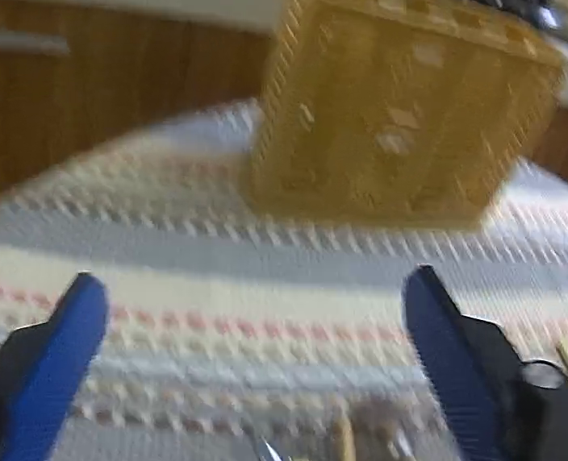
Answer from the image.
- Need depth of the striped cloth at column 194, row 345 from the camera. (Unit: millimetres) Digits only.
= 234
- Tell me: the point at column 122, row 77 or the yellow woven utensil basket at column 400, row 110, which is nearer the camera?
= yellow woven utensil basket at column 400, row 110
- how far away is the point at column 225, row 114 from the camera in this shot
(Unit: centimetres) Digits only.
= 38.5
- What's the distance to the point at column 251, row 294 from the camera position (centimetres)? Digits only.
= 26.5
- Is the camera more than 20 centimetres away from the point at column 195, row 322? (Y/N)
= Y.
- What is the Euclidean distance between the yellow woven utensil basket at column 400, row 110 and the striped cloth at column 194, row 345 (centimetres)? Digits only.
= 16.7
